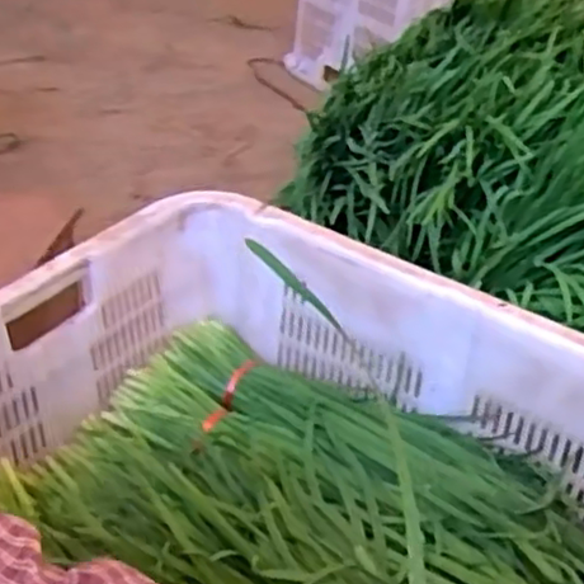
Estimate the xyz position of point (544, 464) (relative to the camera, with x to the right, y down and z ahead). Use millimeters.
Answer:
(228, 154, 792)

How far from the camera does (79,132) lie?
171.4 cm

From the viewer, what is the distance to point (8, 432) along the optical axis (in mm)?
795

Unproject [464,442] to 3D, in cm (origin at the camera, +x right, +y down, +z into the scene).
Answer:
(16.3, 14.2, 82.5)

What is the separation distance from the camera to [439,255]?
1.053m

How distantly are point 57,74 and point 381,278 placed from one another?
1.347 meters

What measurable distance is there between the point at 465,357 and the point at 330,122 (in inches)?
18.55

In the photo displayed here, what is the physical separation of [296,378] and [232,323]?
0.111 metres

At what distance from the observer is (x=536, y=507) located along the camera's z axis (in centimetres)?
76.3

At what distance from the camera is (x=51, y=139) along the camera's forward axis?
1707mm

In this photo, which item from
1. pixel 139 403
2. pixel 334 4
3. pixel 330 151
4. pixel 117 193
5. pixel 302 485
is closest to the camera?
pixel 302 485

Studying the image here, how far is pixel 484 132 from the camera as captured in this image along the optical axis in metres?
0.942

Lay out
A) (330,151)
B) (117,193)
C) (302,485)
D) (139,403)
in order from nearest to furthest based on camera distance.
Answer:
(302,485) < (139,403) < (330,151) < (117,193)

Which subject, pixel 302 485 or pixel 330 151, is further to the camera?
pixel 330 151

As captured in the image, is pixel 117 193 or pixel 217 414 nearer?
pixel 217 414

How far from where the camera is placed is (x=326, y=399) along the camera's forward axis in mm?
871

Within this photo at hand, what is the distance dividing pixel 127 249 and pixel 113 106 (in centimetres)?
103.1

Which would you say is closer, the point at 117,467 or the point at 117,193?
the point at 117,467

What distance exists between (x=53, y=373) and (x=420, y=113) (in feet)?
1.793

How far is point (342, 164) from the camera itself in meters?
1.107

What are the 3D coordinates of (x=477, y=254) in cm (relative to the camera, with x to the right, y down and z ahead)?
(20.8, -4.3, 95.2)

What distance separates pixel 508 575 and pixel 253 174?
1119 mm

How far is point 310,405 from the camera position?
2.826 feet
